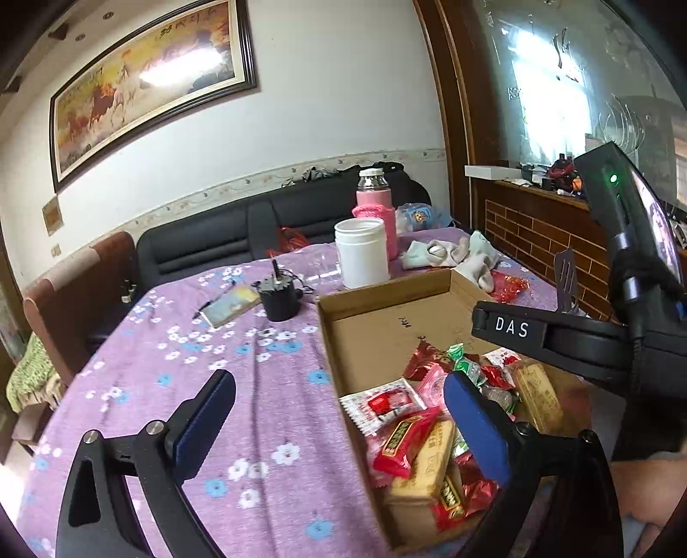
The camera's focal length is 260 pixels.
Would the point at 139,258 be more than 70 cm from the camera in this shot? yes
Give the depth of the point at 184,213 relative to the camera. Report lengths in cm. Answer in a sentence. The estimated depth of the point at 184,213 from the camera is 148.1 cm.
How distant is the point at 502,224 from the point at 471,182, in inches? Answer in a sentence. The segment joining the point at 471,182 and the point at 502,224 has a length of 14.3 in.
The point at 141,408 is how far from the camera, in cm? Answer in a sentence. From the viewpoint of this photo, the point at 141,408 is 25.4 cm away.
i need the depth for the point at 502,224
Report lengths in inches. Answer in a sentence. Measured from the camera, the point at 502,224 is 40.9 in away.
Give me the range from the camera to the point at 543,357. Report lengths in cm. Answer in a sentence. The camera sees the point at 543,357 at a depth of 7.7 cm.
